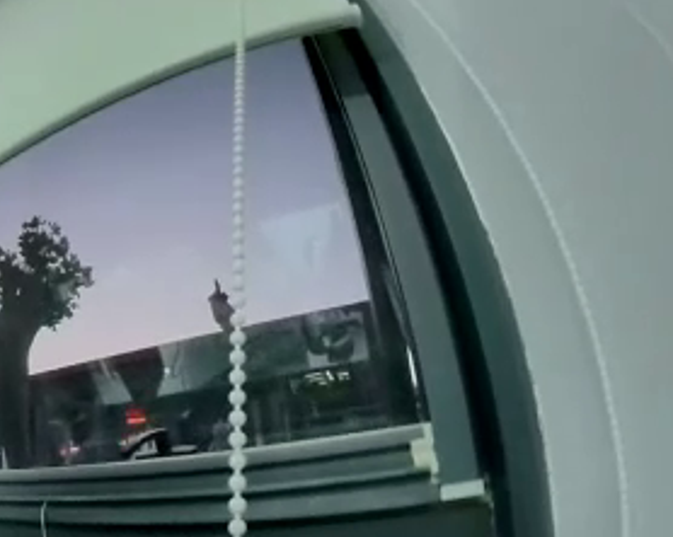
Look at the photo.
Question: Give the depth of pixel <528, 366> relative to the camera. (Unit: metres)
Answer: around 0.253 metres

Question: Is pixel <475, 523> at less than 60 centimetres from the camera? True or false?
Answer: true

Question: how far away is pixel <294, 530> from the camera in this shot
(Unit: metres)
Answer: around 0.244 metres

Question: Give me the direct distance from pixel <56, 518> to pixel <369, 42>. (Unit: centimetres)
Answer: around 61.1 centimetres

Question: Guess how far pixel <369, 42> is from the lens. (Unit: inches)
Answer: around 16.0 inches

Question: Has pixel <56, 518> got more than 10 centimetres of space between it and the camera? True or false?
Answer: true

